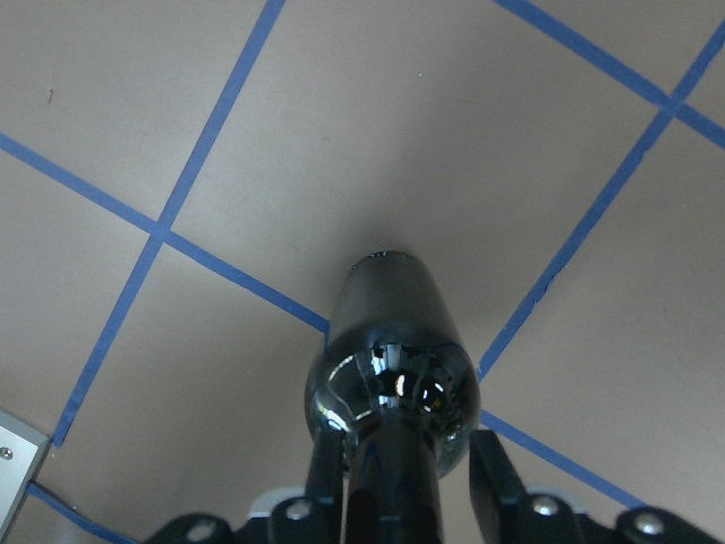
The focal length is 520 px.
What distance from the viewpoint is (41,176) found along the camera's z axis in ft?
1.172

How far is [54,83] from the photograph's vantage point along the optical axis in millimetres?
342

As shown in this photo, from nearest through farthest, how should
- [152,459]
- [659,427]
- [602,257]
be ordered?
1. [602,257]
2. [659,427]
3. [152,459]

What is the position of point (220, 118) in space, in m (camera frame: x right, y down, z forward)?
(-0.096, -0.099, 0.341)

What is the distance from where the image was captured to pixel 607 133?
1.083 ft

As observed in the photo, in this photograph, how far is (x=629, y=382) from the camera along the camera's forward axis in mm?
369

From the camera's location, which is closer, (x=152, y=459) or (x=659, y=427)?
(x=659, y=427)

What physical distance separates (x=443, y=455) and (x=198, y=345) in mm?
243

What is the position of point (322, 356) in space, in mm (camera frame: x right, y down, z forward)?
(-18, 34, 210)

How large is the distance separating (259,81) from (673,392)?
1.159ft

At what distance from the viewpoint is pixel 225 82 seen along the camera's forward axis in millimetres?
336

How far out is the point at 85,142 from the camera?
0.350 metres

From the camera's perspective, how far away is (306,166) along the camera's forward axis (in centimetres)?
34.6

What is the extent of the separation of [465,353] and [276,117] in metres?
0.209

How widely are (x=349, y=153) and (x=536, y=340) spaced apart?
0.181 m

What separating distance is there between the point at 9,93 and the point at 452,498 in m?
0.422

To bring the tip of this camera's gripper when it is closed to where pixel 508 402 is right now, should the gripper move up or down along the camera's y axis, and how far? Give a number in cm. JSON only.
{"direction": "down", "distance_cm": 3.6}

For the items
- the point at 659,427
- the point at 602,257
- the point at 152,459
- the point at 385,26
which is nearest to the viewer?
the point at 385,26

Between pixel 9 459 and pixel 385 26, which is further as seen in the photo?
pixel 9 459

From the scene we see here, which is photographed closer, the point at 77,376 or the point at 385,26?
the point at 385,26

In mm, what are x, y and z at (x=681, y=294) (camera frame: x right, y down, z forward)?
(211, 15, 352)

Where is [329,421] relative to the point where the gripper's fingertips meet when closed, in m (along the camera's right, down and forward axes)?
(-0.026, -0.004, 0.031)

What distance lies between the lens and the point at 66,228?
36.5 cm

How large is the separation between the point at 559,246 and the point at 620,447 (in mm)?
158

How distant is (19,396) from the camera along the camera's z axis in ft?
1.307

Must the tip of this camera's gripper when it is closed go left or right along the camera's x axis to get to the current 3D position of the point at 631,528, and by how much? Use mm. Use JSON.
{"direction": "right", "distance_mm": 40}

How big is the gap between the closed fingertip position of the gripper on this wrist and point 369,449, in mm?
12
